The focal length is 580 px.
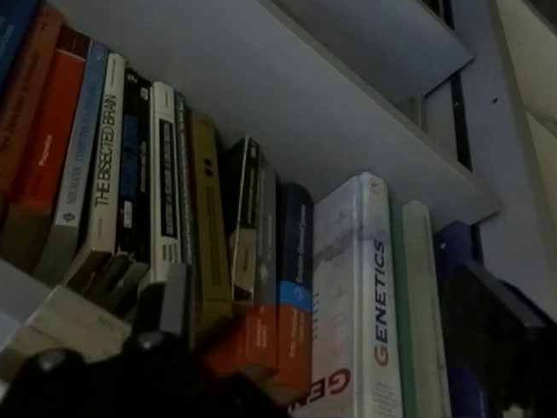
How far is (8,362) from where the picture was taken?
0.190 meters

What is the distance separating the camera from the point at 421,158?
621 millimetres

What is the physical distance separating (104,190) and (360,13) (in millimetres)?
544

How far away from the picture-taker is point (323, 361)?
0.523 metres

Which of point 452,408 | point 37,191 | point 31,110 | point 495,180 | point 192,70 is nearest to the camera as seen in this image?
point 37,191

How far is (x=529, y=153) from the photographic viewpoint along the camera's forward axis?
0.711 metres

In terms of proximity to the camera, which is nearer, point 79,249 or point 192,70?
point 79,249

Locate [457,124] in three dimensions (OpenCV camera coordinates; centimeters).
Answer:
(24.1, -11.5, 83.1)

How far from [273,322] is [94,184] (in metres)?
0.202

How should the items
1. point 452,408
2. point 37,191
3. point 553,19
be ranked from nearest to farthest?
point 37,191 → point 452,408 → point 553,19

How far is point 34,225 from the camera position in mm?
443

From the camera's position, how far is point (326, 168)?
64.5cm

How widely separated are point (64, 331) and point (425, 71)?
2.665 ft

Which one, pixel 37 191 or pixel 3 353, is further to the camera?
pixel 37 191

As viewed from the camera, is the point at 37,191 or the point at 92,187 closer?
the point at 37,191

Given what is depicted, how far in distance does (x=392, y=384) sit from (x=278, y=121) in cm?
28.5

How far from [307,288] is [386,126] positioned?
18.1 centimetres

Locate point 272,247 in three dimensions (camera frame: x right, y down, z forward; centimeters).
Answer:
(-0.7, 3.8, 58.0)

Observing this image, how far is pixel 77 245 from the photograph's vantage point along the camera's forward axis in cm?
45.6

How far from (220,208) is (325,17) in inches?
17.62

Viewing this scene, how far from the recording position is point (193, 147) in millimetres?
578

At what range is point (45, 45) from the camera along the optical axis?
20.67 inches

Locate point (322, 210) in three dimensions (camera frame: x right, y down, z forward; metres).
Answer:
(0.048, 0.002, 0.661)
